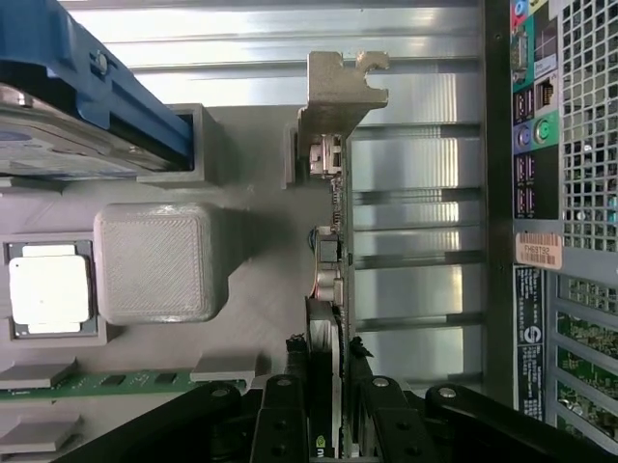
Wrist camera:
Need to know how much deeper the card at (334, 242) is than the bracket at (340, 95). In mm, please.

Subtracting the depth of the bracket at (340, 95) from that of the card at (334, 242) gives 45 millimetres.

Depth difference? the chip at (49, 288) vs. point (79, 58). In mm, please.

In this image, the chip at (49, 288) is behind point (79, 58) by roughly 119 millimetres.

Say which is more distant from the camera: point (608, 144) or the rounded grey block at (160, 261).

Between point (608, 144) and the rounded grey block at (160, 261), the more distant from the lens is point (608, 144).

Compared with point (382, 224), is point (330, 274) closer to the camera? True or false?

true

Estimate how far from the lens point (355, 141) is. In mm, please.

In camera coordinates, point (355, 141) has a depth of 236 millimetres.

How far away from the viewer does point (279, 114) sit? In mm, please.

The distance between the lens and point (279, 114) is 227 millimetres.

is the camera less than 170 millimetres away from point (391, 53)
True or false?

false

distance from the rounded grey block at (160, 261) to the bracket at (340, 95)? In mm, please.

The rounded grey block at (160, 261) and the bracket at (340, 95) are 65 millimetres apart.

